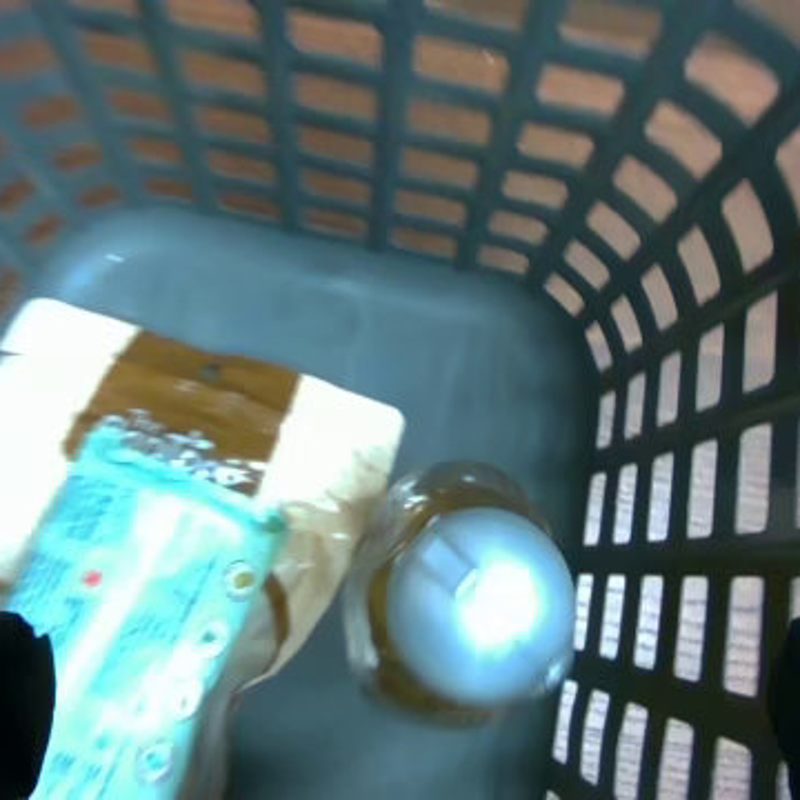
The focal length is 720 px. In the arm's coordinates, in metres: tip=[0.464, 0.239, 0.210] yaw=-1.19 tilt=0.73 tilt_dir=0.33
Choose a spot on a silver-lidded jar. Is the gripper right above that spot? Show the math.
Silver-lidded jar: pixel (470, 601)
Going straight down, the gripper lands at: (374, 643)
Gap right in the picture ≈ 0.015 m
Gap up in the picture ≈ 0.008 m
Picture right, in the arm's axes = (cos(yaw), sin(yaw)) = (cos(-1.19), sin(-1.19)) = (0.372, -0.928)
Picture up, in the arm's axes = (-sin(yaw), cos(yaw)) = (0.928, 0.372)
Move = gap right × picture right + gap up × picture up = 0.015 × (0.372, -0.928) + 0.008 × (0.928, 0.372) = (0.013, -0.011) m
Goal = tip + move = (0.464, 0.239) + (0.013, -0.011) = (0.477, 0.228) m
Length of the move = √(0.013² + (-0.011)²) = 0.017 m
Lined up (within 0.02 m)? 0.017 < 0.02, so yes
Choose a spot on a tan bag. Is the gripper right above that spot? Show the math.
Tan bag: pixel (198, 412)
Going straight down, the gripper lands at: (374, 643)
Gap right in the picture ≈ -0.063 m
Gap up in the picture ≈ 0.076 m
Picture right, in the arm's axes = (cos(yaw), sin(yaw)) = (cos(-1.19), sin(-1.19)) = (0.372, -0.928)
Picture up, in the arm's axes = (-sin(yaw), cos(yaw)) = (0.928, 0.372)
Move = gap right × picture right + gap up × picture up = -0.063 × (0.372, -0.928) + 0.076 × (0.928, 0.372) = (0.047, 0.087) m
Goal = tip + move = (0.464, 0.239) + (0.047, 0.087) = (0.511, 0.326) m
Length of the move = √(0.047² + 0.087²) = 0.099 m
Lined up (within 0.02 m)? 0.099 ≥ 0.02, so no
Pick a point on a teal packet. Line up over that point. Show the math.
Teal packet: pixel (141, 612)
Going straight down, the gripper lands at: (374, 643)
Gap right in the picture ≈ -0.070 m
Gap up in the picture ≈ 0.004 m
Picture right, in the arm's axes = (cos(yaw), sin(yaw)) = (cos(-1.19), sin(-1.19)) = (0.372, -0.928)
Picture up, in the arm's axes = (-sin(yaw), cos(yaw)) = (0.928, 0.372)
Move = gap right × picture right + gap up × picture up = -0.070 × (0.372, -0.928) + 0.004 × (0.928, 0.372) = (-0.022, 0.066) m
Goal = tip + move = (0.464, 0.239) + (-0.022, 0.066) = (0.442, 0.305) m
Length of the move = √((-0.022)² + 0.066²) = 0.070 m
Lined up before moving (within 0.02 m)? 0.070 ≥ 0.02, so no
